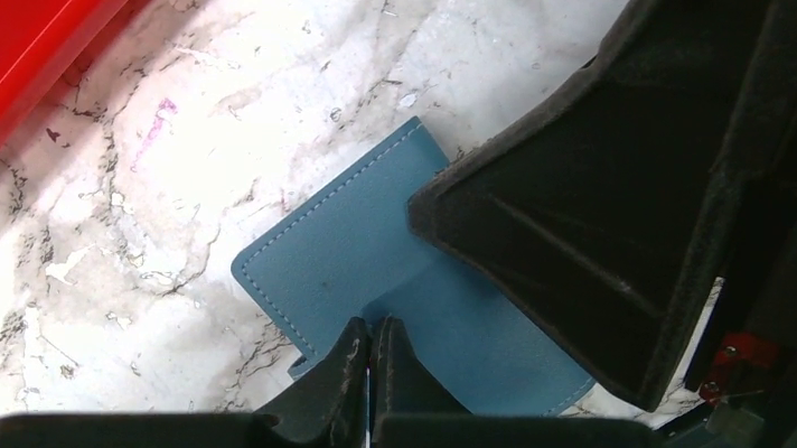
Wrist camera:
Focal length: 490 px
**Question:** How far laterally do the gripper fingers have to travel to be aligned with the glossy red plastic bin at (2, 40)?
**Answer:** left by 8.7 centimetres

**Question:** How far should I advance the hand so its fingertips are level with the glossy red plastic bin at (2, 40)?
**Answer:** ~3.4 centimetres

